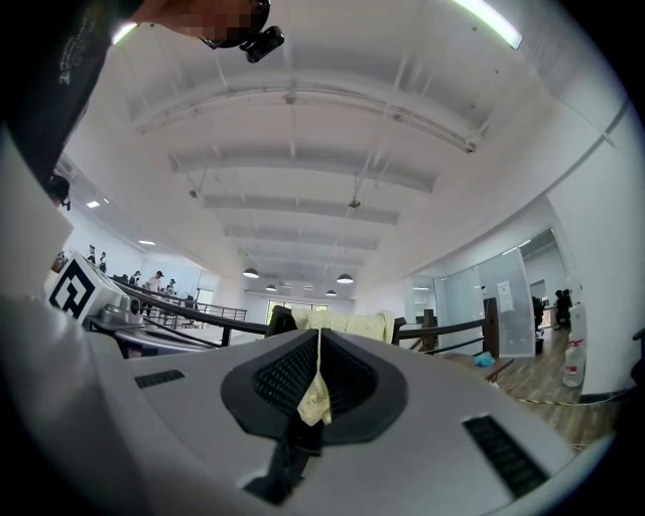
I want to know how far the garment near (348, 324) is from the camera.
The scene depth at the garment near (348, 324) is 22 cm.
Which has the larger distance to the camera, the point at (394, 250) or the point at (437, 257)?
Comparing the point at (437, 257) and the point at (394, 250), the more distant object is the point at (394, 250).
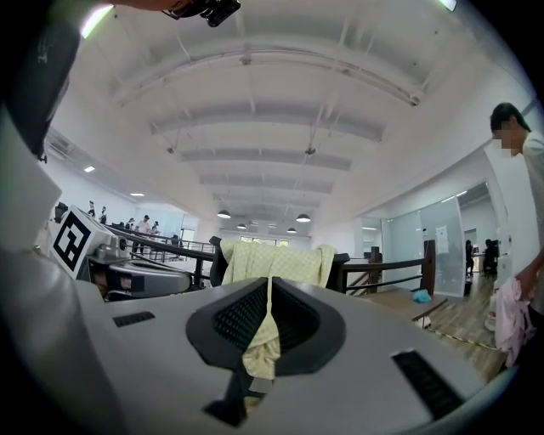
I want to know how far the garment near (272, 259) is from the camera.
The scene depth at the garment near (272, 259) is 16 cm.
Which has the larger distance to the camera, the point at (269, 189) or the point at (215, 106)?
Comparing the point at (215, 106) and the point at (269, 189), the more distant object is the point at (269, 189).
